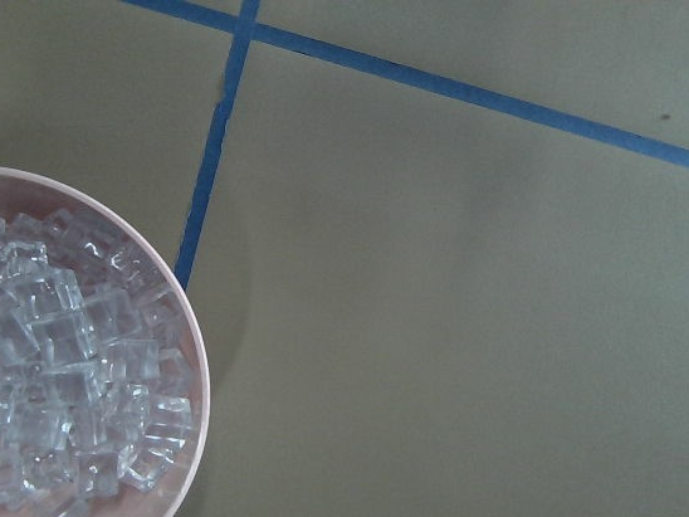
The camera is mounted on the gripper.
Q: Check whether the ice located at [98, 481] measures more than 1 cm from side to side. Return a boolean.
A: True
